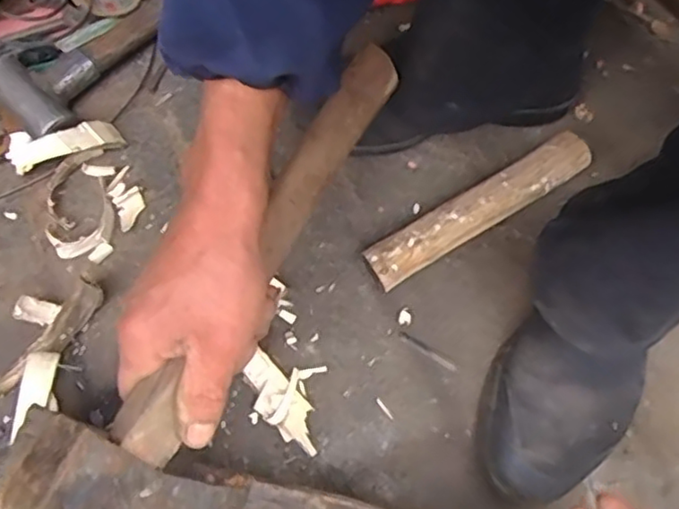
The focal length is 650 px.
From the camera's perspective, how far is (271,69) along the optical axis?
0.314 m

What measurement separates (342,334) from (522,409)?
14.2cm

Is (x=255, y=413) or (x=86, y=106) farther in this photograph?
(x=86, y=106)

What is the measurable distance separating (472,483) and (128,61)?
1.544ft

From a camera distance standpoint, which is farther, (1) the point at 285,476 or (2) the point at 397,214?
(2) the point at 397,214

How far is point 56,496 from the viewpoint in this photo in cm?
30.3

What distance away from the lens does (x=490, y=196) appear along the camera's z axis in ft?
1.797

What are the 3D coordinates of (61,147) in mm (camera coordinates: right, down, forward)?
(-236, -91, 529)

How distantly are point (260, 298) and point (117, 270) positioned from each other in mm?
234

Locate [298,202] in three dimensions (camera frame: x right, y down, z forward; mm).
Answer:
(-27, -34, 416)

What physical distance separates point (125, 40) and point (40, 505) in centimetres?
42.6

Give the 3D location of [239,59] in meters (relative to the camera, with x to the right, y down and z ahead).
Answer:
(-0.050, -0.097, 0.313)

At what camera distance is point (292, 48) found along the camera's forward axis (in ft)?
1.034

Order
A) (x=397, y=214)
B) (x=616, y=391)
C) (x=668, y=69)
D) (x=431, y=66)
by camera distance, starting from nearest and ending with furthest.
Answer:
(x=431, y=66), (x=616, y=391), (x=397, y=214), (x=668, y=69)

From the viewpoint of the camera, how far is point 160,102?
0.591 metres

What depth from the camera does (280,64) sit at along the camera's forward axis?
315 mm

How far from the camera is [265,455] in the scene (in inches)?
19.55

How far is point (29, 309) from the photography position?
0.499 meters

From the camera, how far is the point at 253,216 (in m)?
0.342

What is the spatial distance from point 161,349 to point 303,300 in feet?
0.668

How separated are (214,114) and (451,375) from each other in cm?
30.0

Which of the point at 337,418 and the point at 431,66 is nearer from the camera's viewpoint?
the point at 431,66

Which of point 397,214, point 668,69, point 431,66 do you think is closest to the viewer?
point 431,66
